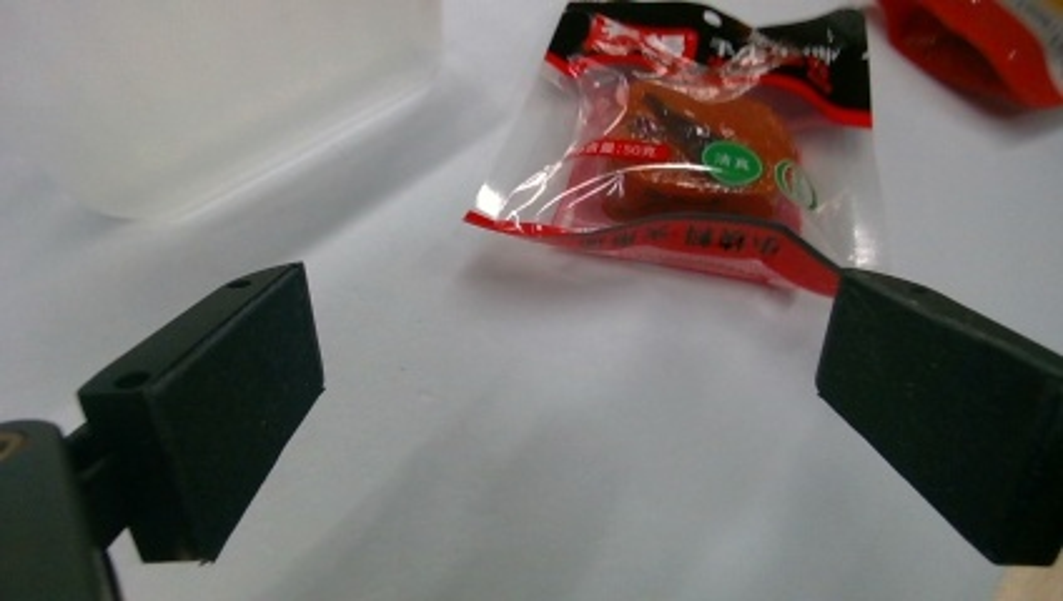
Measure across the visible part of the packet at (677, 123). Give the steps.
Actual size ≈ 12.4 cm
Edges: (530, 98), (874, 158)
Size in pixels = sqrt((874 - 530)^2 + (158 - 98)^2) = 349 px
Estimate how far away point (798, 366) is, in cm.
14.9
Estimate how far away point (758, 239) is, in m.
0.145
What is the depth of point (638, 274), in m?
0.165
